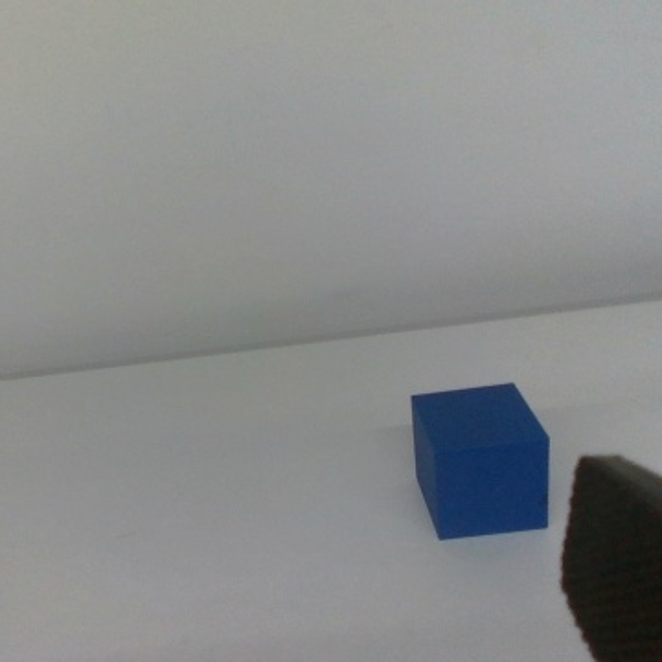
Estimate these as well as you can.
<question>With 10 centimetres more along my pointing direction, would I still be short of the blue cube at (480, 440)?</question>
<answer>Yes</answer>
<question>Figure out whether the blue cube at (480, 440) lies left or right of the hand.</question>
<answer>Confirmed: right.</answer>
